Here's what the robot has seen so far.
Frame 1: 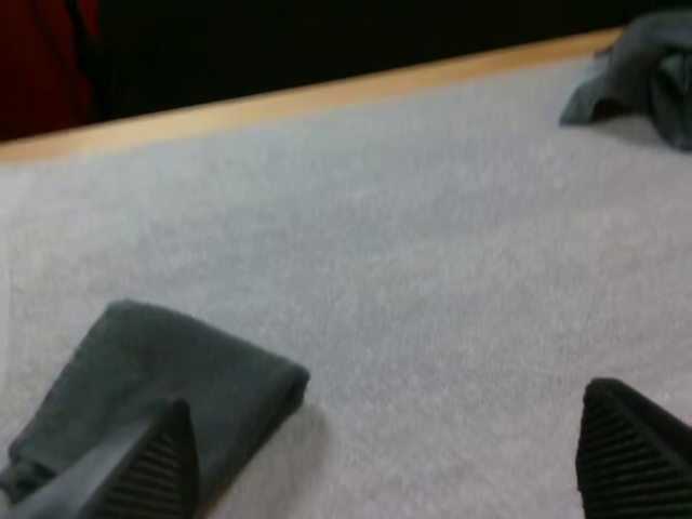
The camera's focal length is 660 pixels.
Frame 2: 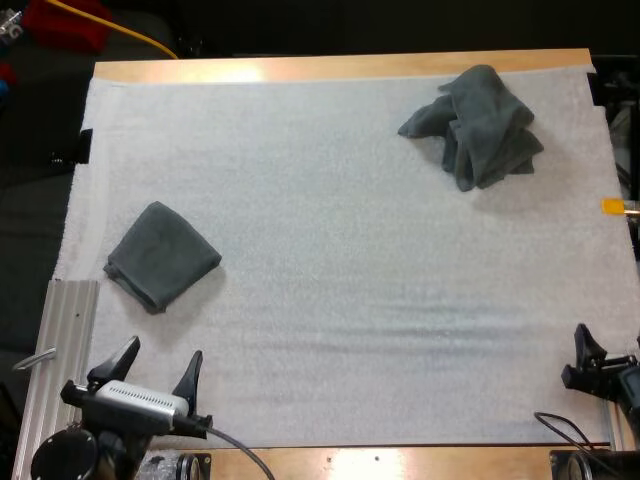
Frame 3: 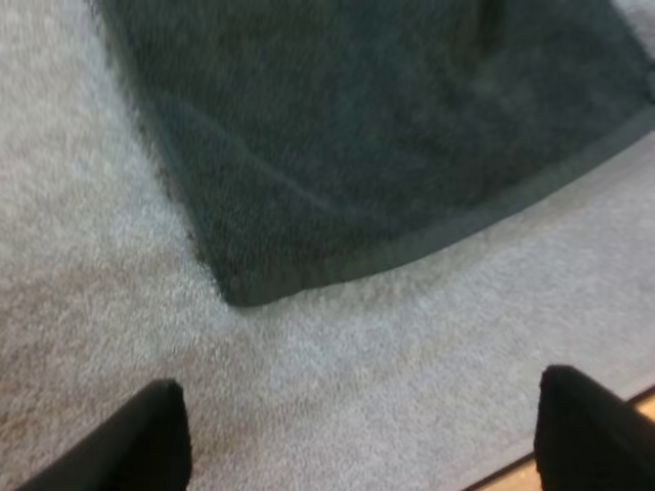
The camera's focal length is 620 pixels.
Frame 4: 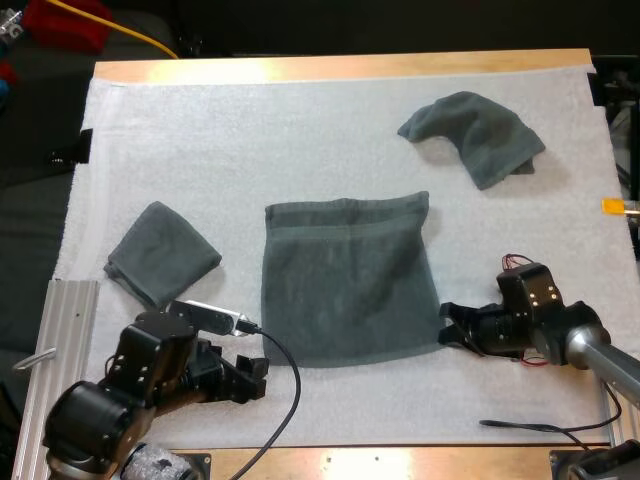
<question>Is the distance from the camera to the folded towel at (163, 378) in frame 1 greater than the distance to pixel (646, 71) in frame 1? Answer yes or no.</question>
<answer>no</answer>
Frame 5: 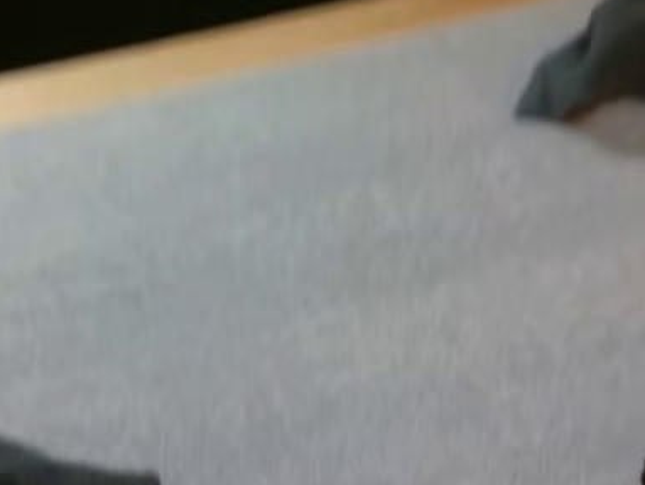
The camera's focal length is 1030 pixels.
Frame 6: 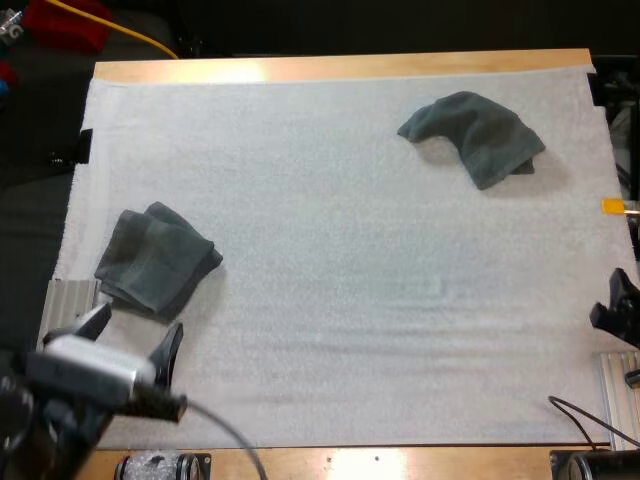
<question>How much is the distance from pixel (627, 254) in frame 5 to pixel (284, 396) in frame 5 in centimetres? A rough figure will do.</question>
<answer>roughly 24cm</answer>
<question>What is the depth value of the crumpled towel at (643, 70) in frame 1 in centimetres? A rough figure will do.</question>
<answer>roughly 62cm</answer>
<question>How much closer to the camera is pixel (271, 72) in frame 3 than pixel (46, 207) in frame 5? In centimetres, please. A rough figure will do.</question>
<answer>39cm</answer>
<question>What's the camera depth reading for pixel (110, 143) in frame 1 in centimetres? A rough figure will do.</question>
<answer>roughly 70cm</answer>
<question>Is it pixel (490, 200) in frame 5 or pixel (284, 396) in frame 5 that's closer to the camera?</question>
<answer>pixel (284, 396) in frame 5</answer>
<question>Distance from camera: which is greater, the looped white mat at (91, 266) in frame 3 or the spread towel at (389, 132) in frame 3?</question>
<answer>the spread towel</answer>
